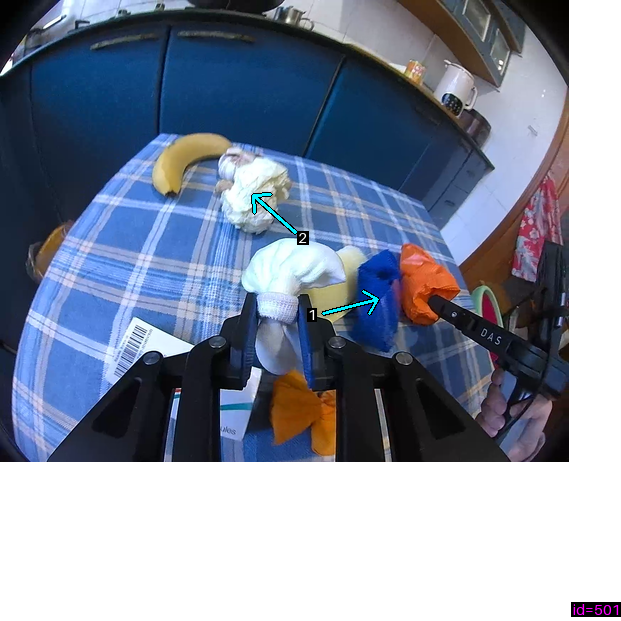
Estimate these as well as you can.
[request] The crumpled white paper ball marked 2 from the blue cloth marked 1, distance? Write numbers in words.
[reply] five inches
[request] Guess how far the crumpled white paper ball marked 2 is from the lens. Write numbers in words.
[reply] seven inches
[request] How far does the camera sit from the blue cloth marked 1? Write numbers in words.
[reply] six inches
